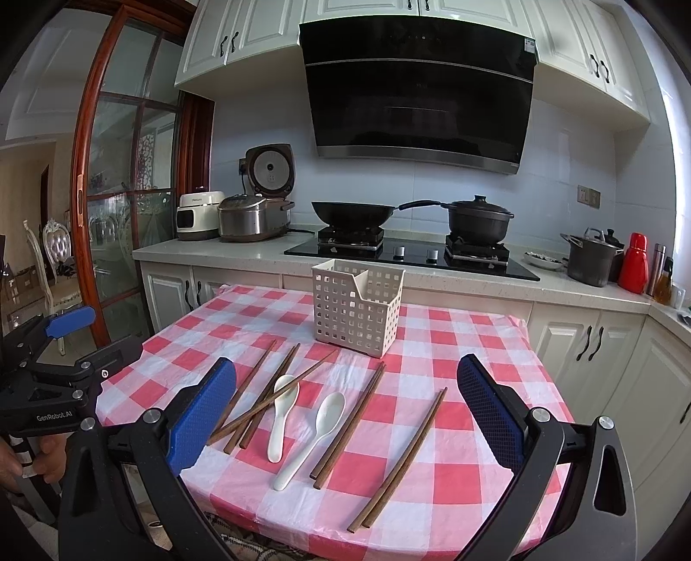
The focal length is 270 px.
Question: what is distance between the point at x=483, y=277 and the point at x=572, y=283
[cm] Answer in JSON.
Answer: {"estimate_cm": 38.0}

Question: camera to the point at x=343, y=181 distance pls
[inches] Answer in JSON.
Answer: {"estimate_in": 47.4}

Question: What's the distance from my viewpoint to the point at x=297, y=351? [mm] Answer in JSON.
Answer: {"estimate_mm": 472}

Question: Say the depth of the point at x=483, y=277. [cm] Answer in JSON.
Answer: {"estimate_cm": 64.8}

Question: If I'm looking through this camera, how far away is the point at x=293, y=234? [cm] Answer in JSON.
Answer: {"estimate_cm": 118.8}

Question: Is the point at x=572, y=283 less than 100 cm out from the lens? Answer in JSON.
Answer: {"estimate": true}

